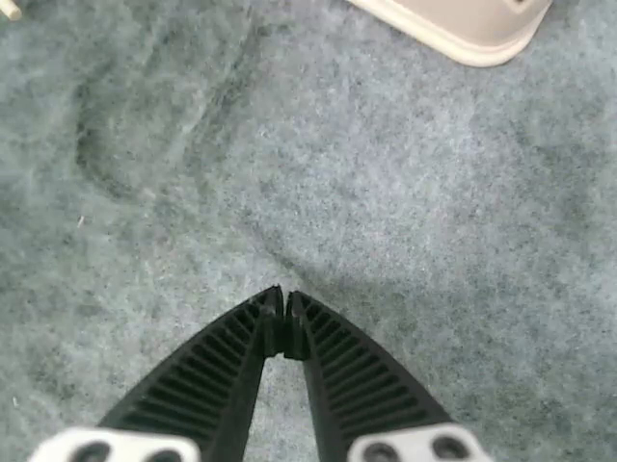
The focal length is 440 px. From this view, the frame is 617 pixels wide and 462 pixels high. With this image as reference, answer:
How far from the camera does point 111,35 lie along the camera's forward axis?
0.148m

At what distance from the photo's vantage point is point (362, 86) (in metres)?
0.146

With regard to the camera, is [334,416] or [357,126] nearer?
[334,416]

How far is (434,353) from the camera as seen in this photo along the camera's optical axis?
139 mm

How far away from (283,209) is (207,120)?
39mm

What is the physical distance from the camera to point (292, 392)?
13.7 cm

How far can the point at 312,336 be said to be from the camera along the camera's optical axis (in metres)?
0.108

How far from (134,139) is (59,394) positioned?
0.084 meters

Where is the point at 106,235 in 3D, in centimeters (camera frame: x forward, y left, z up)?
(14.2, 6.3, -0.3)

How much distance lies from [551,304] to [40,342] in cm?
16.3

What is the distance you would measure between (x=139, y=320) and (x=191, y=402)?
6.1 cm

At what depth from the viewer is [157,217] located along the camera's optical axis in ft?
0.467

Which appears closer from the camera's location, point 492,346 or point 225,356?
point 225,356

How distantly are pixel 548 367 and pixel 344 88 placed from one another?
4.37 inches

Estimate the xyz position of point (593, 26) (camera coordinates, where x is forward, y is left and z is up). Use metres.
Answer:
(0.146, -0.097, 0.067)

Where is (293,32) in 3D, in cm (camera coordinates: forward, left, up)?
(14.8, 0.3, 6.5)

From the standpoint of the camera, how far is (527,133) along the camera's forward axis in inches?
5.68

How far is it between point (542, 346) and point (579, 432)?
28mm

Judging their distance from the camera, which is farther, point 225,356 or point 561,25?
point 561,25

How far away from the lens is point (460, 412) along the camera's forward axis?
13.7 centimetres

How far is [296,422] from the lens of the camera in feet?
0.446
